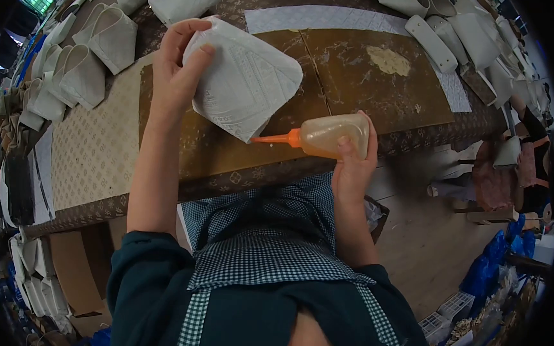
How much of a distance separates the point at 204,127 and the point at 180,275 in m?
0.268

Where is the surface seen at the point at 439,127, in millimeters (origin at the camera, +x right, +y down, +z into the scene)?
(433, -120, 376)

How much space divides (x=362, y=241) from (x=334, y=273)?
0.114 m

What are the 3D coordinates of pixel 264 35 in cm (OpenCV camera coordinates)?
(-2.5, -32.2, 37.7)

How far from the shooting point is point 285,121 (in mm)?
364

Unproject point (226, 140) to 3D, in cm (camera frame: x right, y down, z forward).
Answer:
(-9.4, -6.2, 35.5)

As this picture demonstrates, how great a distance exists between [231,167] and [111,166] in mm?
315

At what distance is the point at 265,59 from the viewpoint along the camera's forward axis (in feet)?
0.685

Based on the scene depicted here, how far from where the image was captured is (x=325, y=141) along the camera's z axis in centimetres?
27.5

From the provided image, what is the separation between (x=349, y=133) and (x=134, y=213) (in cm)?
33.5

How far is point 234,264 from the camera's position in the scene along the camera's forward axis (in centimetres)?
24.4

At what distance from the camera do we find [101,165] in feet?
1.142

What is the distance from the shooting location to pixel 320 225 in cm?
50.6

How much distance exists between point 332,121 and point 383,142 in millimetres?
182

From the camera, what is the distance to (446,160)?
1.035m

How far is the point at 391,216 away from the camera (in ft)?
3.622

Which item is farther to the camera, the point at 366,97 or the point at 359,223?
the point at 366,97

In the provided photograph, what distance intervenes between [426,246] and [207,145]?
1442mm

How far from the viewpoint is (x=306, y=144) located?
0.954 ft
